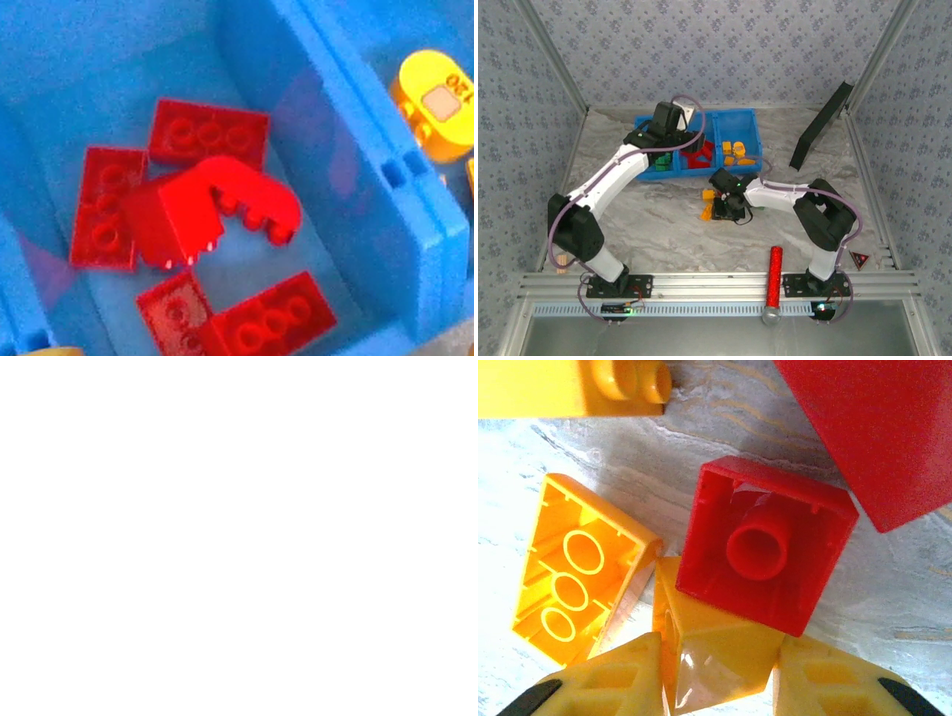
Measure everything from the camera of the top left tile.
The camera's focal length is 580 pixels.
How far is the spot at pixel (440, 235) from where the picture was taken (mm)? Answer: About 216mm.
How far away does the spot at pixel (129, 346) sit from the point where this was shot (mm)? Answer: 302mm from the camera.
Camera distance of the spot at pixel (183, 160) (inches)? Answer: About 12.6in from the camera.
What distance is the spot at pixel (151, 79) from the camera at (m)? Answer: Depth: 0.353m.
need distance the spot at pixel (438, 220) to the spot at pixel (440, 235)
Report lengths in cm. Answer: Looks like 0.6cm.
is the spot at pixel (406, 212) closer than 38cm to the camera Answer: yep
